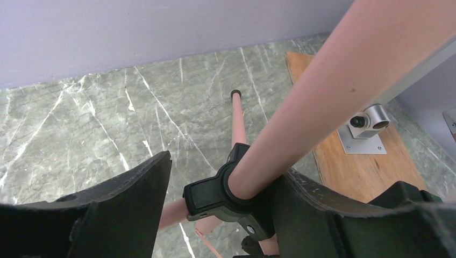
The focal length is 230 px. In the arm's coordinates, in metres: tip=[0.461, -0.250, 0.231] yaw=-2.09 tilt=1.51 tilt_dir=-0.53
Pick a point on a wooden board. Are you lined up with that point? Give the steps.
Wooden board: at (358, 174)
Spot straight below the gripper: (185, 229)
Gap right in the image ≈ 0.297 m
Gap up in the image ≈ 0.107 m
Image right, in the arm's axes = (cos(yaw), sin(yaw)) = (cos(-2.09), sin(-2.09)) = (-0.496, -0.868)
Image up, in the arm's axes = (-sin(yaw), cos(yaw)) = (0.868, -0.496)
Move = gap right · image right + gap up · image up = 0.297 · (-0.496, -0.868) + 0.107 · (0.868, -0.496) = (-0.054, -0.311) m
Target = tip + move = (0.461, -0.250) + (-0.054, -0.311) = (0.407, -0.561) m
Distance to move = √((-0.054)² + (-0.311)²) = 0.316 m
Lined up (within 0.02 m)? 0.316 ≥ 0.02, so no
